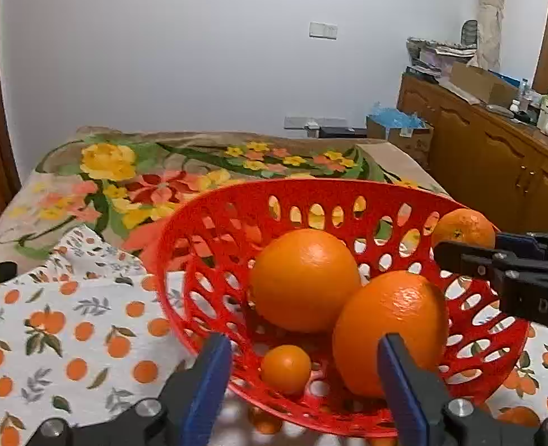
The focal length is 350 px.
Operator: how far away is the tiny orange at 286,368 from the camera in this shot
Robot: 20.1 cm.
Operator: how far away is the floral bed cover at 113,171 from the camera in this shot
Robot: 103.5 cm.
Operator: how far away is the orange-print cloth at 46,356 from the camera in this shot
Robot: 22.8 cm.
